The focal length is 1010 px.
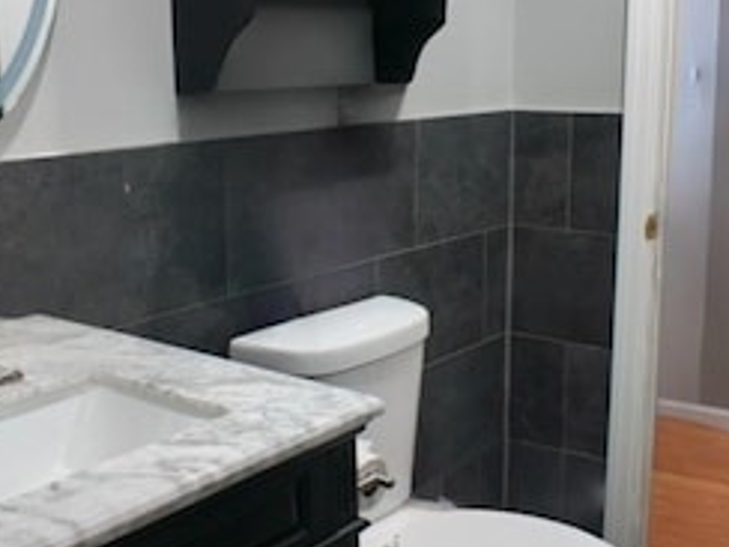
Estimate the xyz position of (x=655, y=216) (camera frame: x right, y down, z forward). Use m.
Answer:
(0.69, -0.13, 2.38)

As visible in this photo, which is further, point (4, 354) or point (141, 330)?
point (141, 330)

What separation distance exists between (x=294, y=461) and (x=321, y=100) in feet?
3.13

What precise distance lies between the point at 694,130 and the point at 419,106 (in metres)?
1.49

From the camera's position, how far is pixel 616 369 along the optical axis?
244cm

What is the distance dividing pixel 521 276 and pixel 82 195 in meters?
1.30

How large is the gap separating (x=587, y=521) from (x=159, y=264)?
140cm

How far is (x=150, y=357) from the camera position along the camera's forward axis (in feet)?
4.74

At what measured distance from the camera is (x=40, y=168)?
4.97 feet

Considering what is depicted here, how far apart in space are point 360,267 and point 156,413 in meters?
0.85

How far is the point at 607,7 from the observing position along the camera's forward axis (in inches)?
90.4

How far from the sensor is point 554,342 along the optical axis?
254 centimetres

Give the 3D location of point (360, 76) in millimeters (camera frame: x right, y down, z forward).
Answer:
(-9, -398, 2027)

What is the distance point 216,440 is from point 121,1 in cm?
80

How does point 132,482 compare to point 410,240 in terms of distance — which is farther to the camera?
point 410,240

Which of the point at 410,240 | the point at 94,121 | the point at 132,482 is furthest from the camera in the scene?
the point at 410,240

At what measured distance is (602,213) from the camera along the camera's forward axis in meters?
2.39

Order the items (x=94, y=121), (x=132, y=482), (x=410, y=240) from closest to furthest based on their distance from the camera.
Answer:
(x=132, y=482)
(x=94, y=121)
(x=410, y=240)

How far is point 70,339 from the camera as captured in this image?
1.48 m

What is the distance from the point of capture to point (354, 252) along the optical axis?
2.09 metres

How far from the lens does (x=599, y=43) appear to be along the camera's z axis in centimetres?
233

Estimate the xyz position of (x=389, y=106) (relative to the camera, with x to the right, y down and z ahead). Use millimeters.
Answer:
(53, -353, 2122)

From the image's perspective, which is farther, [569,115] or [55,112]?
[569,115]
